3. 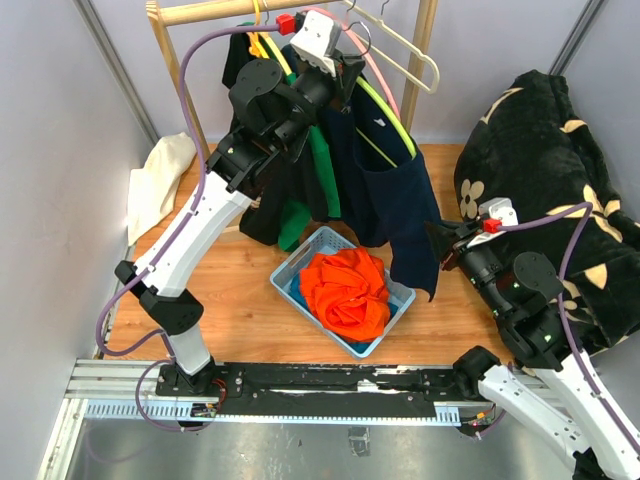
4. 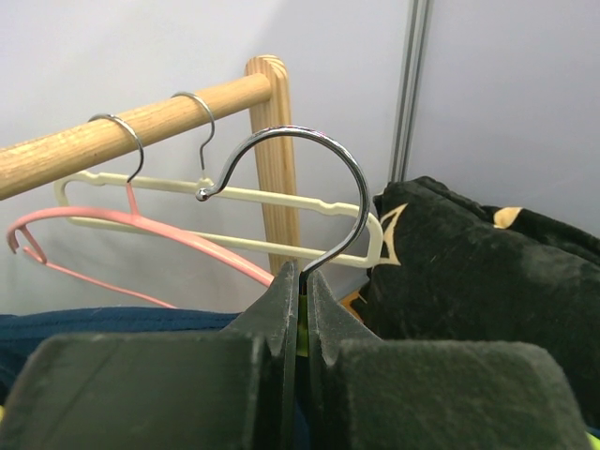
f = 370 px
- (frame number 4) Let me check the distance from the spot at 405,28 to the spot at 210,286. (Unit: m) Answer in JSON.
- {"answer_m": 0.59}
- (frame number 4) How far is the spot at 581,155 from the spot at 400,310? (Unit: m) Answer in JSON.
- {"answer_m": 0.37}
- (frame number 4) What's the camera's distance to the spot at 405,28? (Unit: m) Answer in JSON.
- {"answer_m": 0.67}
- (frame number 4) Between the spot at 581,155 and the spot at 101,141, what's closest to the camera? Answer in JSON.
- {"answer": "spot at 101,141"}
